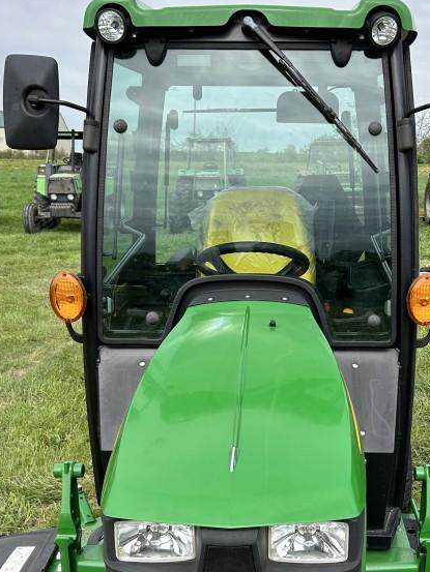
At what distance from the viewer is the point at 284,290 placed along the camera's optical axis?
2.52m

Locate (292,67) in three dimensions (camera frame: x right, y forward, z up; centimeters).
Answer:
(25, 250, 68)

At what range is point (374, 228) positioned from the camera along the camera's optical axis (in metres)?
2.77

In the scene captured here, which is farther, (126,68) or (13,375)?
(13,375)

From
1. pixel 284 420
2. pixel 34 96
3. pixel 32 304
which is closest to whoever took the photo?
pixel 284 420

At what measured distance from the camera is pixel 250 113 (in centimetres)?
289

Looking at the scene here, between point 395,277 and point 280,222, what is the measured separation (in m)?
0.46

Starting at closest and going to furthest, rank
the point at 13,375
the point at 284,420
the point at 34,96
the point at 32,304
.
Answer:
the point at 284,420, the point at 34,96, the point at 13,375, the point at 32,304

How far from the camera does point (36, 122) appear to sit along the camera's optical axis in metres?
2.59

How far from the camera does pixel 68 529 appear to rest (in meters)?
2.43

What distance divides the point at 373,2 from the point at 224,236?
0.92m

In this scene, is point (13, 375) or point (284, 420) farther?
point (13, 375)

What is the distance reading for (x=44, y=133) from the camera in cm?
262

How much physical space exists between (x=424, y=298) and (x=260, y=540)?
1.18 m

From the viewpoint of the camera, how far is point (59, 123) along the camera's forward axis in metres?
2.71

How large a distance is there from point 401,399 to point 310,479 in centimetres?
109

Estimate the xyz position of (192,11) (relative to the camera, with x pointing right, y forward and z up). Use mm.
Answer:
(-70, 2692, 907)

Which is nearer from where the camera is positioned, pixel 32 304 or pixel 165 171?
pixel 165 171

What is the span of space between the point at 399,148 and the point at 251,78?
58 centimetres

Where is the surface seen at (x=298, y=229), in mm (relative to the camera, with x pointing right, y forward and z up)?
(306, 2797, 204)

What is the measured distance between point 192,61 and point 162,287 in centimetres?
79

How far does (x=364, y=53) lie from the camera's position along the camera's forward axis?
2.74m

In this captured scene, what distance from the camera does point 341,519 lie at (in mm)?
1702
